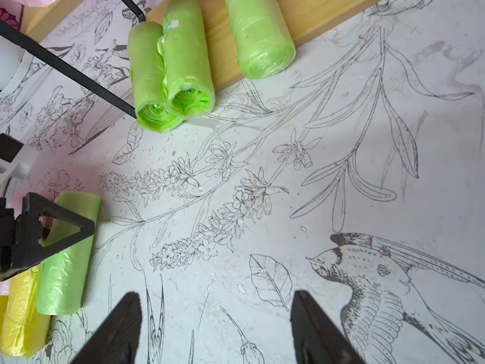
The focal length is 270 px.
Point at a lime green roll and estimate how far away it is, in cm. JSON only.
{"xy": [257, 22], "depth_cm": 25.6}
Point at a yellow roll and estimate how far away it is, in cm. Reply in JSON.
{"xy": [24, 327], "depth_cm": 32.1}
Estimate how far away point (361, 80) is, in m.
0.244
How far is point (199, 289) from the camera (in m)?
0.264
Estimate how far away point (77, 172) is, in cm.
42.4
